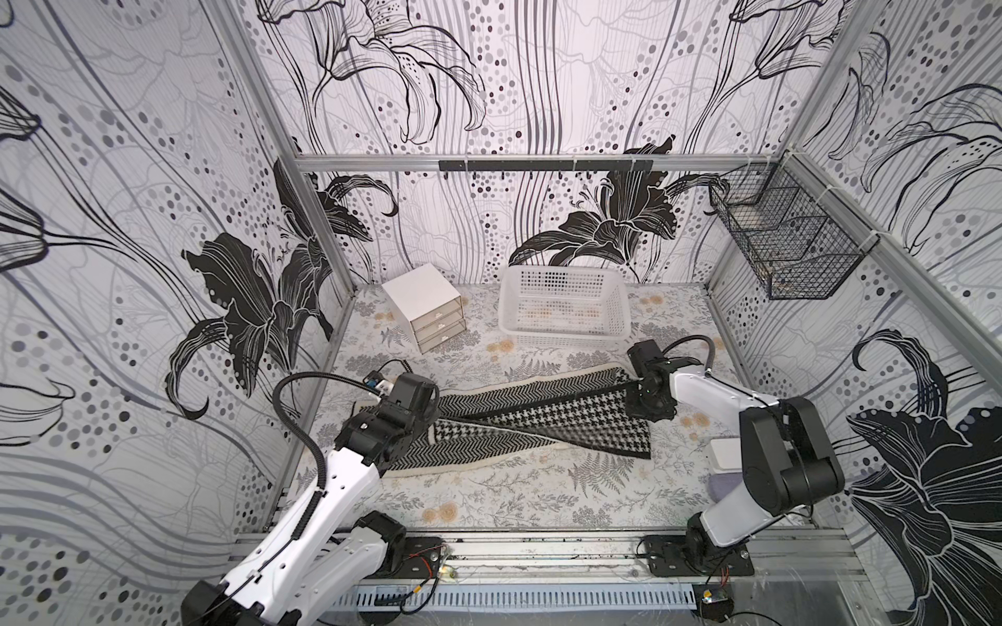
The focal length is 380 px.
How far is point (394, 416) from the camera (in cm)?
58.2
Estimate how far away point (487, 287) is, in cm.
126.1
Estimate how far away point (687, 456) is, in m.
0.884
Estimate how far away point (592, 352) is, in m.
1.068
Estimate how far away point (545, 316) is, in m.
1.147
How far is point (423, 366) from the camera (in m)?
1.048
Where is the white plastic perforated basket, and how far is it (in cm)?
(542, 307), 116.8 cm
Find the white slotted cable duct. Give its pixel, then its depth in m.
(659, 595), 0.713 m
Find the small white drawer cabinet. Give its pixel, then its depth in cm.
(432, 311), 99.7 cm
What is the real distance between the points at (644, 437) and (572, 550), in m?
0.286
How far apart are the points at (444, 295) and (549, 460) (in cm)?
49.4
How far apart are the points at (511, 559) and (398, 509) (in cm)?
25.8
